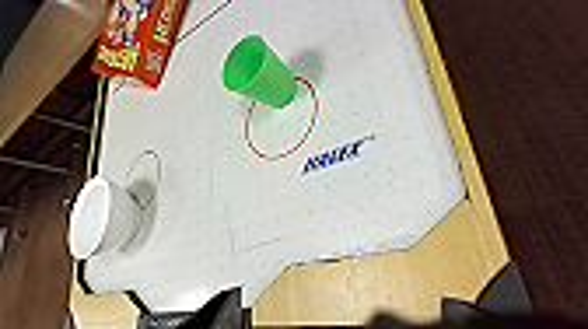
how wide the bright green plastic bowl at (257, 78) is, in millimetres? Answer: about 54 mm
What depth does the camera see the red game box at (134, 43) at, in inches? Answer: about 25.9 in
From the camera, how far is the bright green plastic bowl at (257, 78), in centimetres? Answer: about 36.8 cm
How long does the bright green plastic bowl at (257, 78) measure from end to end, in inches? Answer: about 3.8 in
